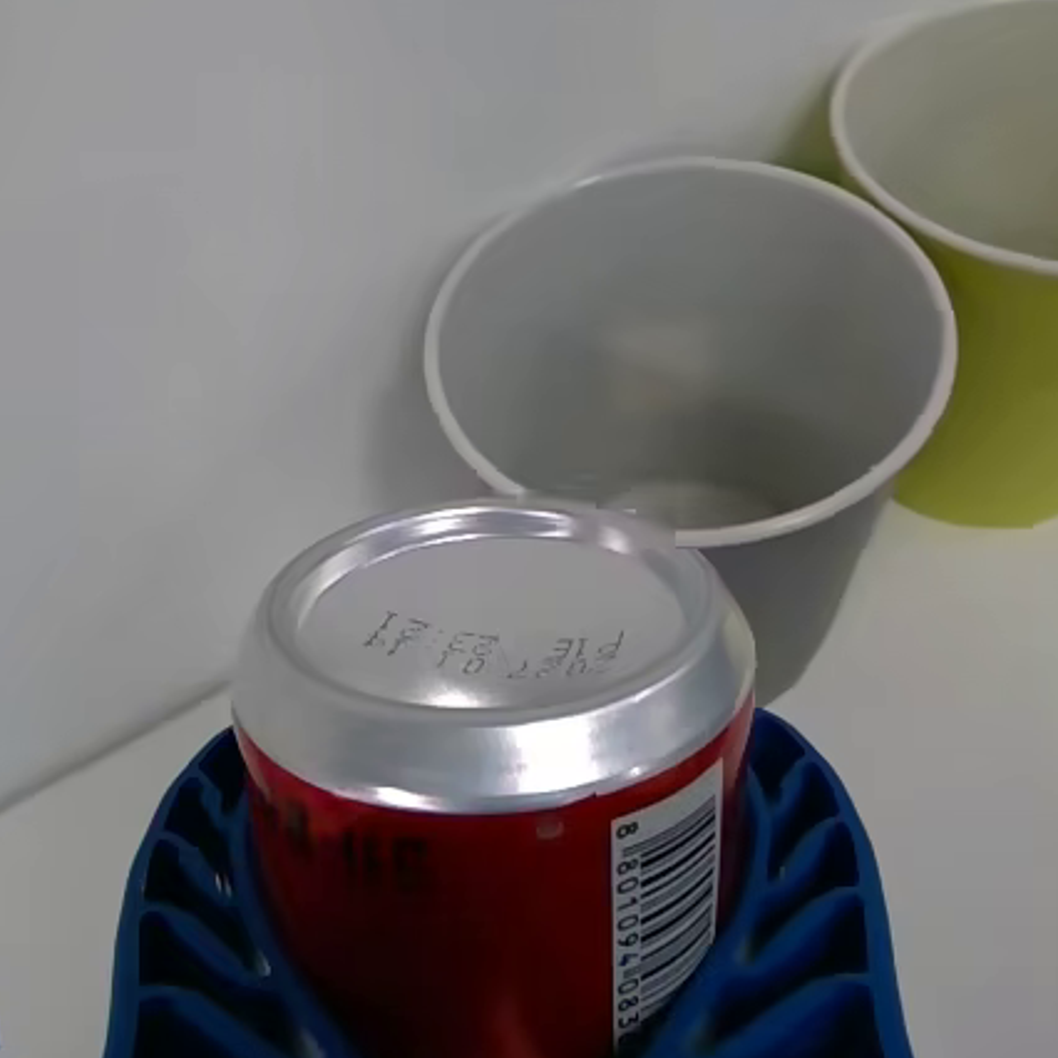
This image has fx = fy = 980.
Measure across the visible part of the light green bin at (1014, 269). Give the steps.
Actual size: about 28.4 cm
Edge pixels: (969, 6), (969, 527)
Size in pixels = 527 - 6 = 521 px
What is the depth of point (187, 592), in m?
0.51
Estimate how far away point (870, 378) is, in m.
0.44
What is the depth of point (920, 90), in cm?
51.5
